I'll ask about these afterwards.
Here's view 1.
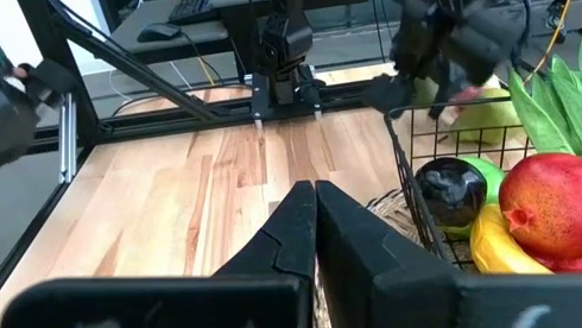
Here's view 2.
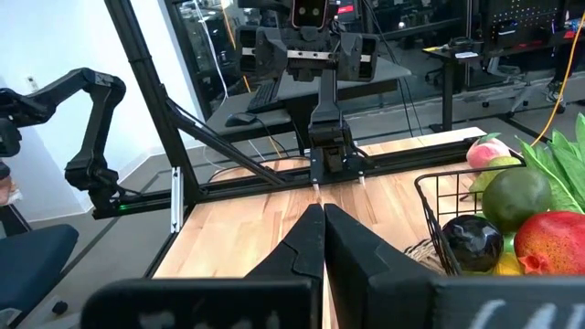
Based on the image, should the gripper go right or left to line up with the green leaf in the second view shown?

right

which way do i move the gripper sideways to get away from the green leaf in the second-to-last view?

left

